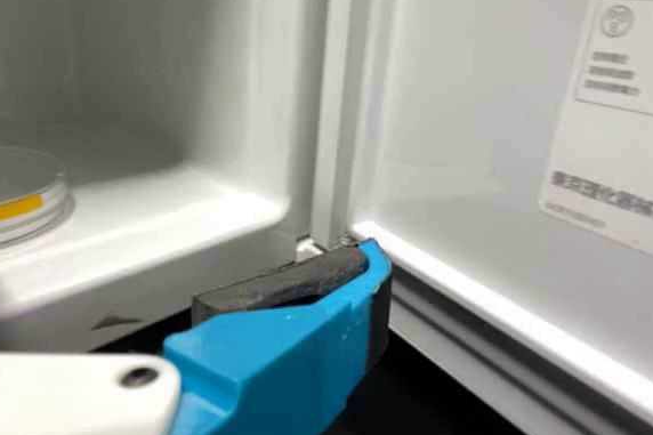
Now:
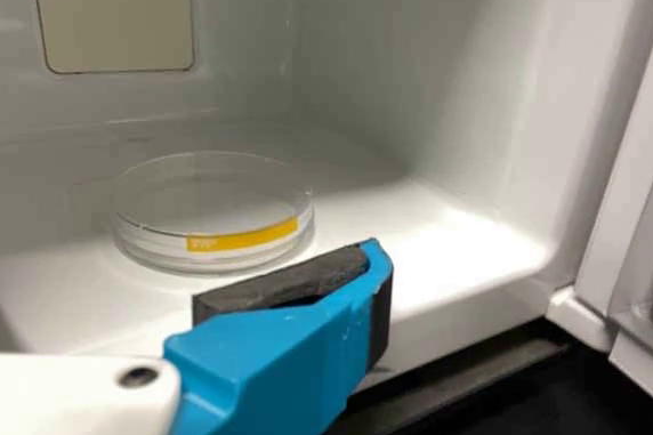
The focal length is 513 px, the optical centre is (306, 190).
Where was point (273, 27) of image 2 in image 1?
[46, 30]
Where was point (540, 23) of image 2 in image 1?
[251, 15]
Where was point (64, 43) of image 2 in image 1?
out of view
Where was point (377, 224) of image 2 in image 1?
[140, 201]
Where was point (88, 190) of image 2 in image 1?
out of view
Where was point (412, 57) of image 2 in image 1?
[170, 52]
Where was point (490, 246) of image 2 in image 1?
[239, 208]
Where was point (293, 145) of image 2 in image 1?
[74, 143]
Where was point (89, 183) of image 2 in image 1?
out of view
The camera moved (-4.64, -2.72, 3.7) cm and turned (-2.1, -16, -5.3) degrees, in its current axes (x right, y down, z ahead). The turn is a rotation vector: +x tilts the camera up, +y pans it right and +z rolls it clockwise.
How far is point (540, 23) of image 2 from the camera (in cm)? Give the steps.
Match in image 1: (251, 15)
Lens distortion: small
With the camera's turn undone = (251, 15) rotated by (2.1, 16, 5.3) degrees = (413, -7)
Shift in x = 413 - 540 = -127 px
Pixels from centre = 413 - 306 = 107 px
Depth = (focal length * move right - pixels from centre * move ahead) / shift = (513 * (-4.64) - 107 * 3.7) / (-127) = (-2380.32 - 395.9) / (-127) = -2776.22 / (-127) = 21.9 cm
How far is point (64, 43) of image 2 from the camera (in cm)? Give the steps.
Match in image 1: out of view, so can't triangulate
Depth by eye ~ 35.0 cm
